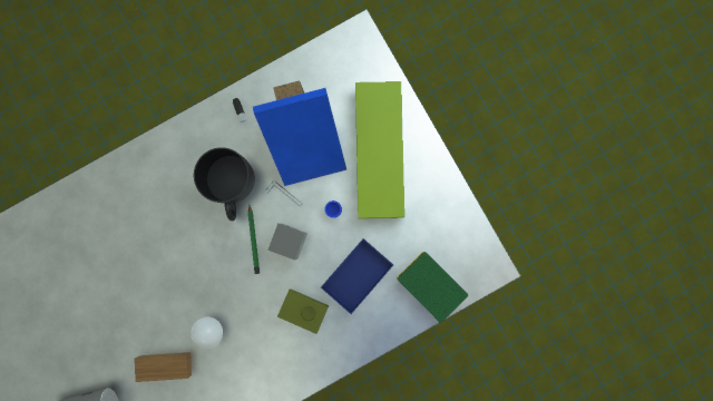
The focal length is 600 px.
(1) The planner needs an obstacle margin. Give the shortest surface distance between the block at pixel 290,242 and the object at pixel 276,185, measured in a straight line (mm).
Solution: 42
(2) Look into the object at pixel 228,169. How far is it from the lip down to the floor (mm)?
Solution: 75
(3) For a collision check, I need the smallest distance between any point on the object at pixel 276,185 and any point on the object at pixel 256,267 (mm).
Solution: 37
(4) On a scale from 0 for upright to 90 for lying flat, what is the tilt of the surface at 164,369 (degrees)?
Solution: 90
